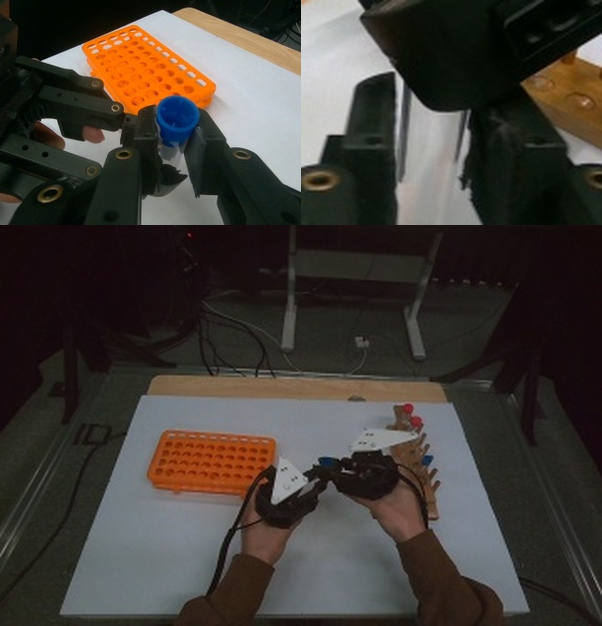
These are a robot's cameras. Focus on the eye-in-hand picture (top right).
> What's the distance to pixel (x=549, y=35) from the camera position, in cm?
7.4 cm
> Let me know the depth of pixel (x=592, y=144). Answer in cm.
30.7 cm
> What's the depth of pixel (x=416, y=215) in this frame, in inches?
3.7 in
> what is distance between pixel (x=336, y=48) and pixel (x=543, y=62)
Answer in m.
0.321 m
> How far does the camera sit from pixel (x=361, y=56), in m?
0.368 m
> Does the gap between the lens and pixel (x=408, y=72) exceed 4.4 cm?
yes
